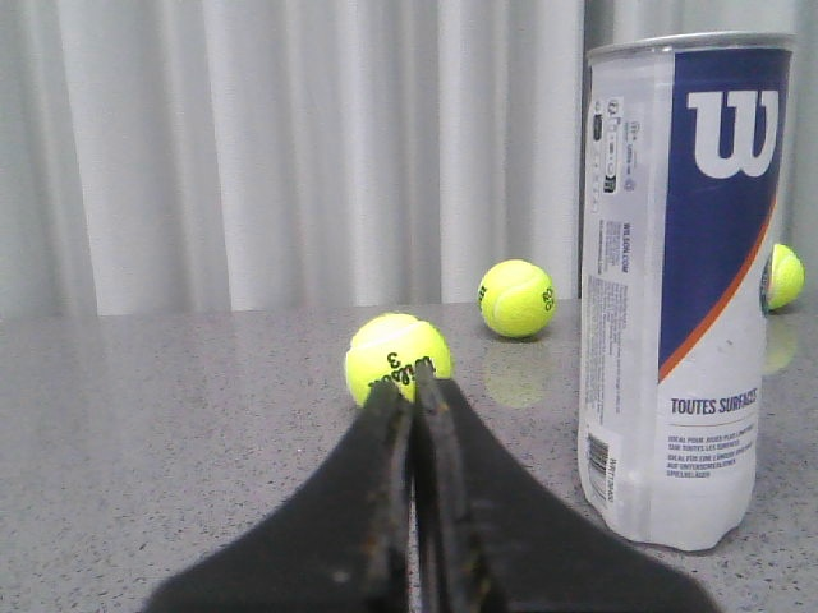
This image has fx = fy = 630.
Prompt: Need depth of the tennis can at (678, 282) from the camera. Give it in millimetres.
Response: The camera is 238 millimetres from the tennis can at (678, 282).

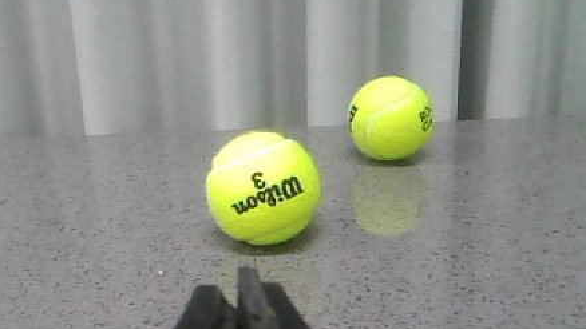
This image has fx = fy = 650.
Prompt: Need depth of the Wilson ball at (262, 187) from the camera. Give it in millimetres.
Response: The camera is 363 millimetres from the Wilson ball at (262, 187).

